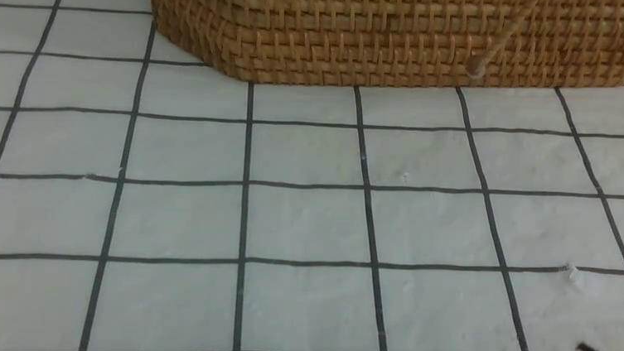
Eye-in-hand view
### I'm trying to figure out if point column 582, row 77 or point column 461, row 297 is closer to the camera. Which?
Point column 461, row 297

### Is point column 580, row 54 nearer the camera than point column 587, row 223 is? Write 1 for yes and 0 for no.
0

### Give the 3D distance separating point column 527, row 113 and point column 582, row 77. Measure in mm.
35 mm

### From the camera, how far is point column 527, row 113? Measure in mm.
345 mm

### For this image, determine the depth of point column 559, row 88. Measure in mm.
360 mm

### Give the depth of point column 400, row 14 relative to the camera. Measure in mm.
324 mm

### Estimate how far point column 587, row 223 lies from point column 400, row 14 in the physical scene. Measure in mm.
116 mm

